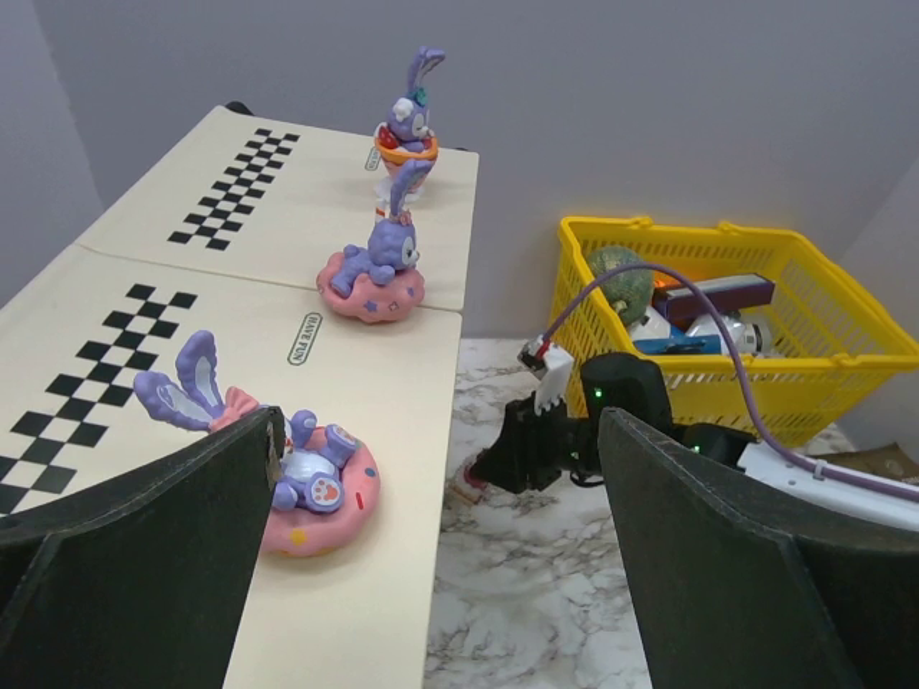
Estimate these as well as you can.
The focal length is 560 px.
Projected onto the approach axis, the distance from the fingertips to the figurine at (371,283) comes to 153 mm.
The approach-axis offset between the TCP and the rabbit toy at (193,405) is 36 mm.
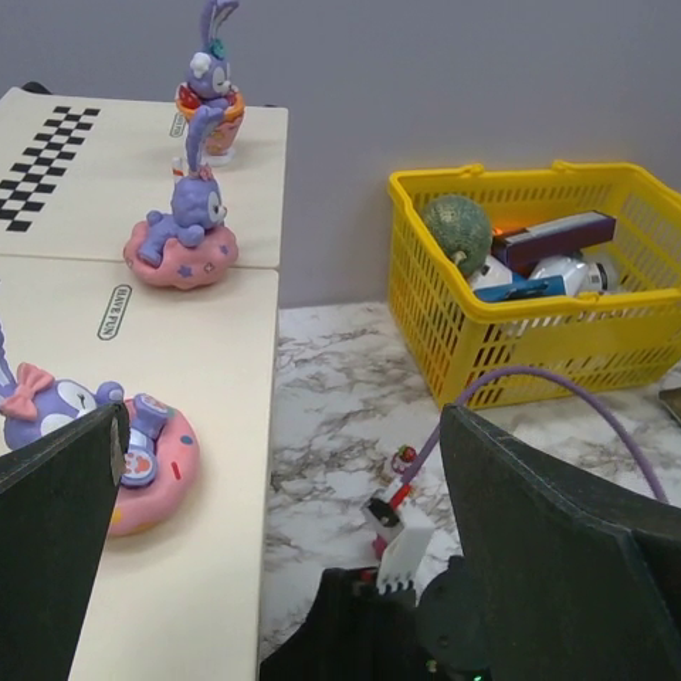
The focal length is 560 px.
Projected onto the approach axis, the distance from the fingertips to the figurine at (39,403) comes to 30 mm.
